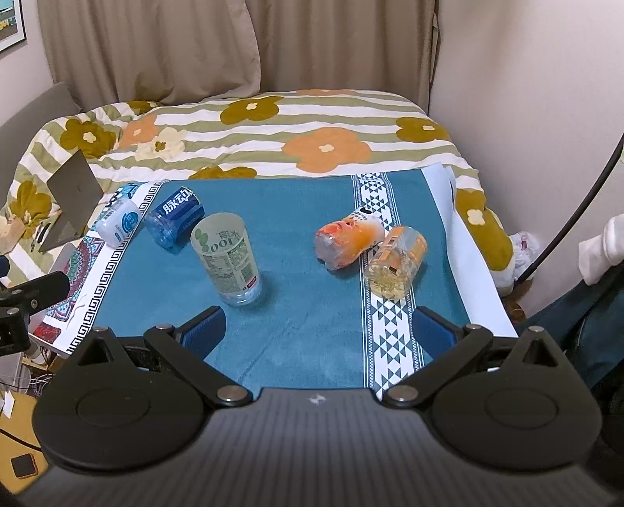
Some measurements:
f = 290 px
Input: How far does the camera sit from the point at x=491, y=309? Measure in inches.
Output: 11.0 inches
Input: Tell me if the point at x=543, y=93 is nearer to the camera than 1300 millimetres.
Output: yes
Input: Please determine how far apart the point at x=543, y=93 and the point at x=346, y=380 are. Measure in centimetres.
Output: 90.4 centimetres
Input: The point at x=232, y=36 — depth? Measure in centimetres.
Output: 108.9 centimetres
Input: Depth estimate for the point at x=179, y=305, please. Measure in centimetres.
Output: 36.0 centimetres
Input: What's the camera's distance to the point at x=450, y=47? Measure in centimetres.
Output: 101.5 centimetres
